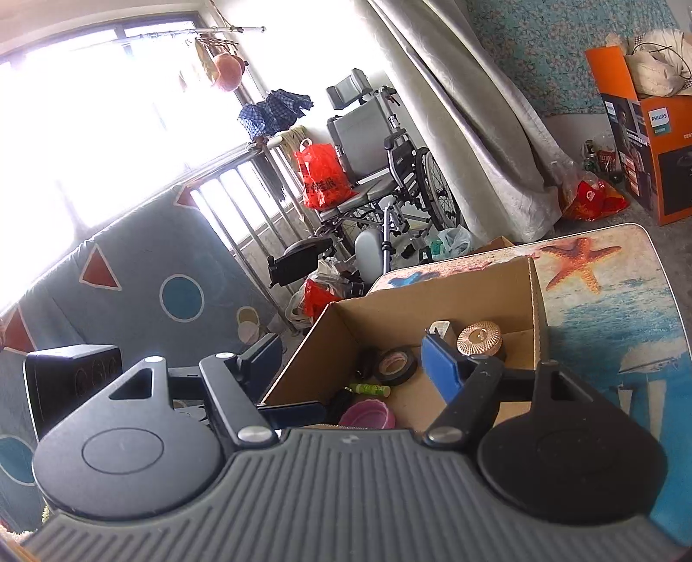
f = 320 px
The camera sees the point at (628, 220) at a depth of 1.04 metres.
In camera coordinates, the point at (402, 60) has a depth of 1.09 metres.
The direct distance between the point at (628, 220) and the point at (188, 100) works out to 2.62 metres.
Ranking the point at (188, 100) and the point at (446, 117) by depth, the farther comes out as the point at (188, 100).
